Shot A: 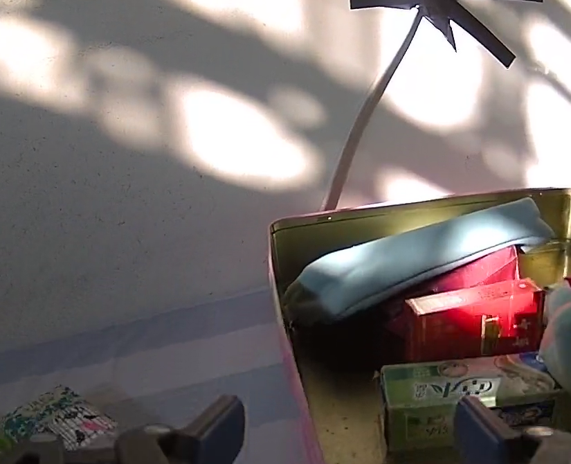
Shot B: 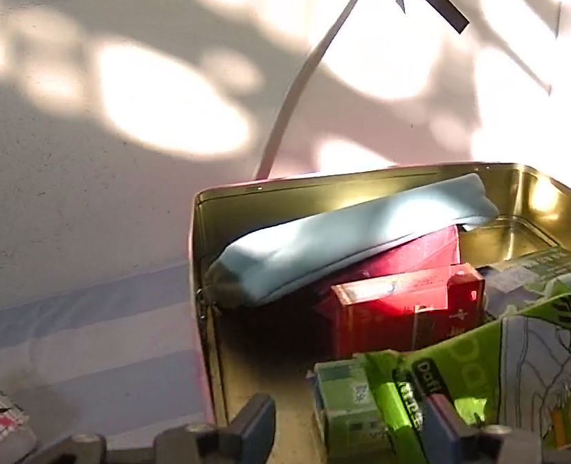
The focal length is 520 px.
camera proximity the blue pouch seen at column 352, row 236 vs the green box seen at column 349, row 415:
The green box
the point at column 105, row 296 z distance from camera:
40.3 cm
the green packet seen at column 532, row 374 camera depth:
21.3 cm
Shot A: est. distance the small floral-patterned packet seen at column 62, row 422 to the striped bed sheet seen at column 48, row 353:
14.7 cm
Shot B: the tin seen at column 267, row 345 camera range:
32.3 cm
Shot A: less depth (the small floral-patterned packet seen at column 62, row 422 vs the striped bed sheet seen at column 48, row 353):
The small floral-patterned packet
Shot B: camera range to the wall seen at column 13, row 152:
35.9 cm
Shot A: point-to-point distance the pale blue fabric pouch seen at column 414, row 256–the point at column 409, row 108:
20.0 cm
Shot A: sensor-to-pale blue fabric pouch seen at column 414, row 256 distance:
33.4 cm
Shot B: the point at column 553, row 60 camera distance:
53.9 cm
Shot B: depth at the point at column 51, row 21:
33.2 cm
